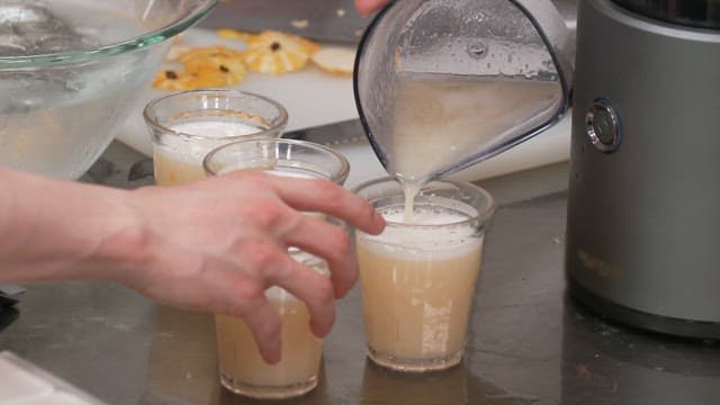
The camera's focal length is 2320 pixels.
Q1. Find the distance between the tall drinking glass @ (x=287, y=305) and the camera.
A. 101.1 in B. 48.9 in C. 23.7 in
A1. B

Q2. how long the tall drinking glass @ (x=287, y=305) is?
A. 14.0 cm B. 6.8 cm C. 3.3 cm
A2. A

